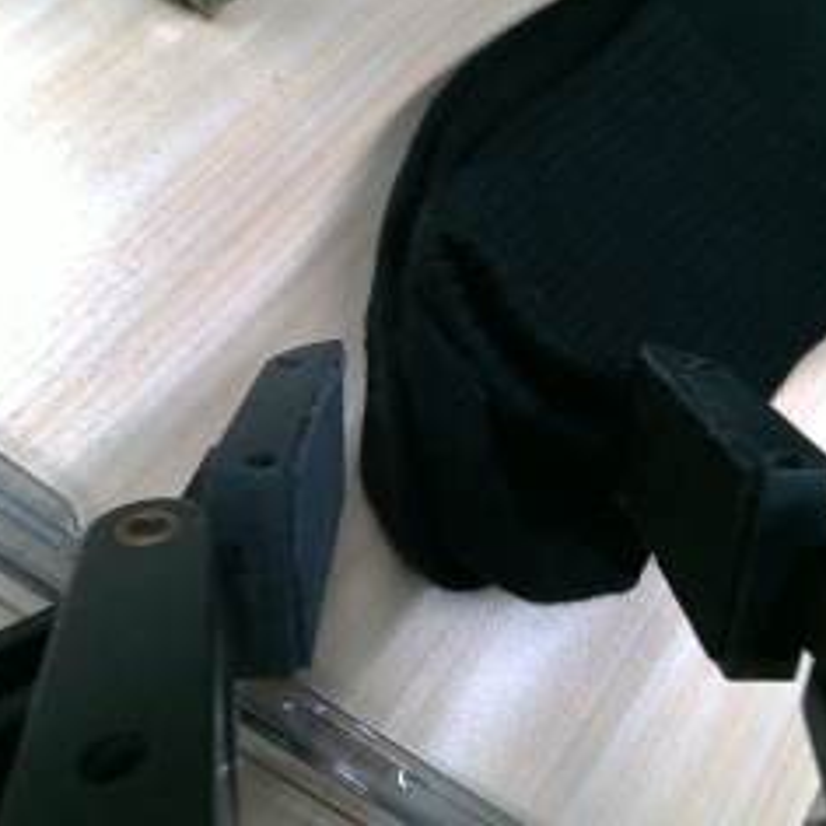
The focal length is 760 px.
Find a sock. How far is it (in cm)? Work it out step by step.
Pixel: (677, 215)
Endpoints: (474, 59), (779, 383)
Apparent span = sqrt((779 - 474)**2 + (383 - 59)**2) = 445 px
Physical span ~ 7.9 cm
Distance from the camera = focal length * physical span / apparent span = 760 * 7.9 / 445 = 13.5 cm
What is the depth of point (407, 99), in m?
0.142
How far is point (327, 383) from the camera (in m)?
0.094
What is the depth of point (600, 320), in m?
0.118
